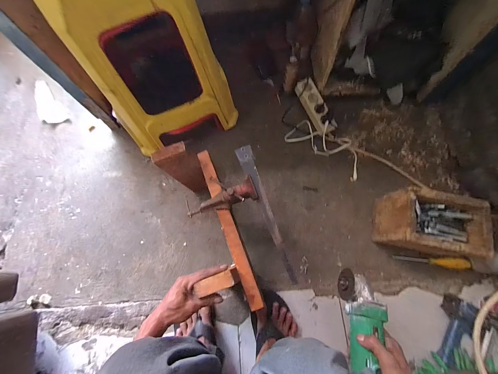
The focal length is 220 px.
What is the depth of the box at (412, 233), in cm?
61.0
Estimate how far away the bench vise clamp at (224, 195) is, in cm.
52.4
